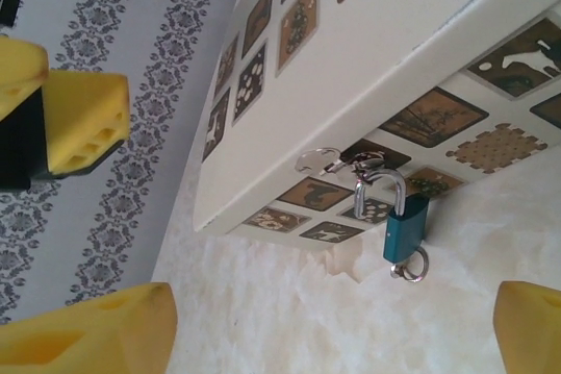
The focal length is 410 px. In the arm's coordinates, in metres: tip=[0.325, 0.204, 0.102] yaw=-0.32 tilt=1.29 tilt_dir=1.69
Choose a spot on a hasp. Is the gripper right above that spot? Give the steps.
Hasp: at (331, 164)
Going straight down, the gripper lands at: (556, 339)
Gap right in the image ≈ -0.031 m
Gap up in the image ≈ 0.060 m
Image right, in the arm's axes = (cos(yaw), sin(yaw)) = (cos(-0.32), sin(-0.32)) = (0.949, -0.315)
Image up, in the arm's axes = (-sin(yaw), cos(yaw)) = (0.315, 0.949)
Move = gap right · image right + gap up · image up = -0.031 · (0.949, -0.315) + 0.060 · (0.315, 0.949) = (-0.011, 0.067) m
New position = tip + move = (0.325, 0.204) + (-0.011, 0.067) = (0.314, 0.271) m
Distance to move = √((-0.011)² + 0.067²) = 0.068 m
Lined up (within 0.02 m)? 0.068 ≥ 0.02, so no
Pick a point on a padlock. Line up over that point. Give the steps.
Padlock: at (403, 226)
Going straight down, the gripper lands at: (556, 339)
Gap right in the image ≈ -0.039 m
Gap up in the image ≈ 0.049 m
Image right, in the arm's axes = (cos(yaw), sin(yaw)) = (cos(-0.32), sin(-0.32)) = (0.949, -0.315)
Image up, in the arm's axes = (-sin(yaw), cos(yaw)) = (0.315, 0.949)
Move = gap right · image right + gap up · image up = -0.039 · (0.949, -0.315) + 0.049 · (0.315, 0.949) = (-0.022, 0.059) m
New position = tip + move = (0.325, 0.204) + (-0.022, 0.059) = (0.303, 0.263) m
Distance to move = √((-0.022)² + 0.059²) = 0.063 m
Lined up before the move (within 0.02 m)? 0.063 ≥ 0.02, so no
